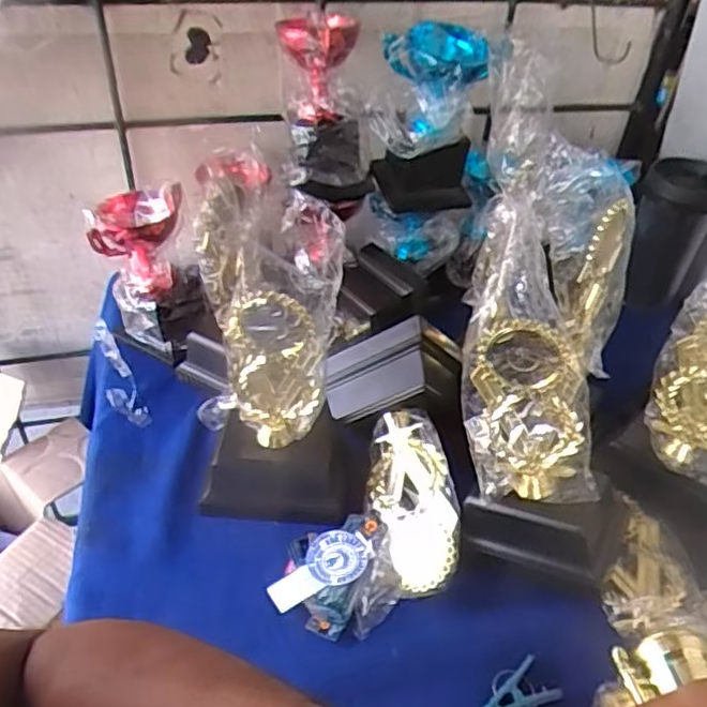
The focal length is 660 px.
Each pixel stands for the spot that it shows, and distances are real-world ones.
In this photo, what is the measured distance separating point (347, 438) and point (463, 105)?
319mm

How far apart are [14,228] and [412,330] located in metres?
0.483

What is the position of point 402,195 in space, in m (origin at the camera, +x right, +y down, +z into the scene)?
(0.050, -0.164, 0.686)

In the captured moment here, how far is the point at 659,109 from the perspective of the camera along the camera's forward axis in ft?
2.659

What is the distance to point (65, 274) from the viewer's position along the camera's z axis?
79.8 centimetres

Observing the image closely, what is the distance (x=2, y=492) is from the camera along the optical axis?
0.808 m

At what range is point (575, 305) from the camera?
496mm

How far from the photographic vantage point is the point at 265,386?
0.517 meters

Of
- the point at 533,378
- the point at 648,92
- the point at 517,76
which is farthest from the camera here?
the point at 648,92

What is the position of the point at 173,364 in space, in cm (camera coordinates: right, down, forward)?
(-18.8, 1.2, 68.9)

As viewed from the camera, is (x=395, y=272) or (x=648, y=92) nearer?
(x=395, y=272)

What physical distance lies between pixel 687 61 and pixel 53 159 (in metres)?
0.713

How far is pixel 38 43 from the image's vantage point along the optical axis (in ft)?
2.118

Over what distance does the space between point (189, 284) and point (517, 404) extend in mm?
357

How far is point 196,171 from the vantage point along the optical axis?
0.703 m

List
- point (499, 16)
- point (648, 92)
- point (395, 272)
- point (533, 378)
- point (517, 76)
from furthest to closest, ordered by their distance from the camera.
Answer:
point (648, 92), point (499, 16), point (395, 272), point (517, 76), point (533, 378)

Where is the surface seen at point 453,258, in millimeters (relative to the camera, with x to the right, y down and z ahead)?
(117, -111, 774)

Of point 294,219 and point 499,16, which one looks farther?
point 499,16

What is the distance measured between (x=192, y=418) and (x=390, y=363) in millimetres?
196

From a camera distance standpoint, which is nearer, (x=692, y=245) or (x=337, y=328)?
(x=337, y=328)

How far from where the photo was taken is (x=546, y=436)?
1.516 feet

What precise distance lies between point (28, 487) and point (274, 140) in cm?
48.0

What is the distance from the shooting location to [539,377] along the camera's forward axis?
1.482 ft
